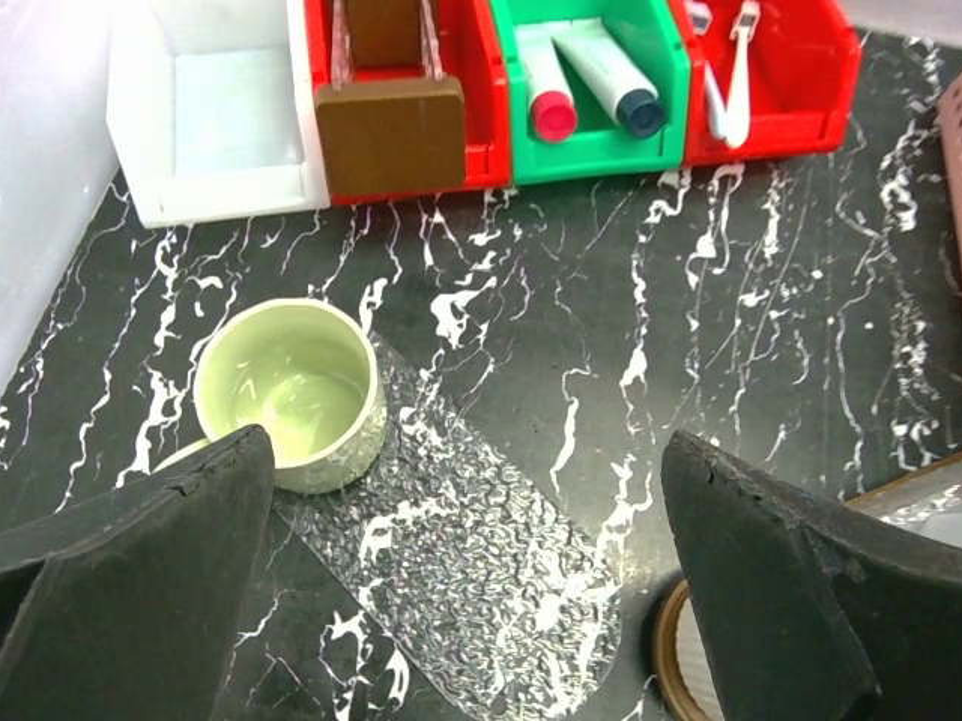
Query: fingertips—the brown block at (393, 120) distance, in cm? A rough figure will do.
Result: 25 cm
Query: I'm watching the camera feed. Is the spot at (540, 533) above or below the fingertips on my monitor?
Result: below
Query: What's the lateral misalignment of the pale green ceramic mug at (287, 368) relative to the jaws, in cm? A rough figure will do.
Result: 11 cm to the left
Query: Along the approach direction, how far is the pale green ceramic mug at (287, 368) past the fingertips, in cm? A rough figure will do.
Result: 16 cm
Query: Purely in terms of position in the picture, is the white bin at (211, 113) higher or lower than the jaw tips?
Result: higher
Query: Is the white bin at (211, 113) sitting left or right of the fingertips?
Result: left
